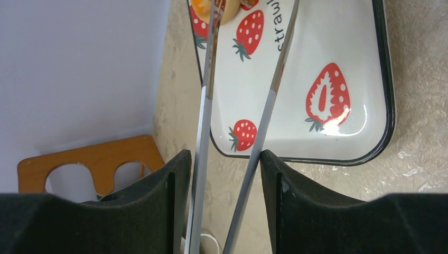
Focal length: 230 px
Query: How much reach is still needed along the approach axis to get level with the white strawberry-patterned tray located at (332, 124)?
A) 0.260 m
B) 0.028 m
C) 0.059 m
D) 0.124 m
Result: C
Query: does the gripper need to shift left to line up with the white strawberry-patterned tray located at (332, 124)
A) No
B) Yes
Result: A
